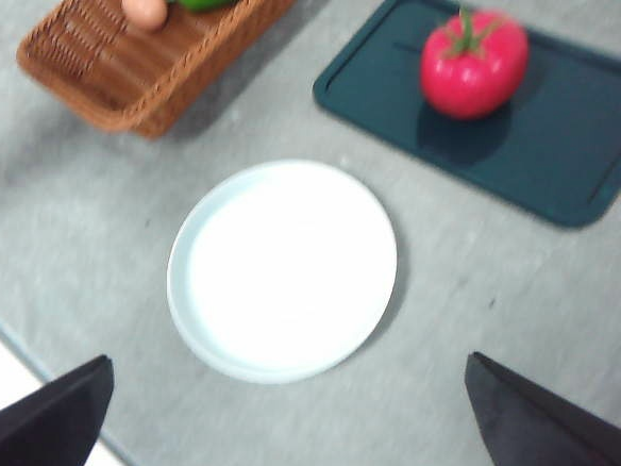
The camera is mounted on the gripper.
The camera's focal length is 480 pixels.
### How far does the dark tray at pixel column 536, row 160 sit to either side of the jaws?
0.19m right

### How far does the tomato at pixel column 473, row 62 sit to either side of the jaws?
0.14m right

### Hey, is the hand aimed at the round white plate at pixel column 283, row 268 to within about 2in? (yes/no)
no

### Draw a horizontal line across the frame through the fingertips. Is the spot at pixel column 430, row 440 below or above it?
below

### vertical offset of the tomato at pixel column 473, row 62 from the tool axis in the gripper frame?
0.08m up

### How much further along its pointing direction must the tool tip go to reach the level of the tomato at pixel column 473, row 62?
approximately 0.28m

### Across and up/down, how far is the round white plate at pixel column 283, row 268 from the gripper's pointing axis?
0.01m left / 0.08m down

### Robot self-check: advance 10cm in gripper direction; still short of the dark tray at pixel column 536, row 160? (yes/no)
yes

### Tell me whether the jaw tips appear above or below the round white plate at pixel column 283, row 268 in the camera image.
below

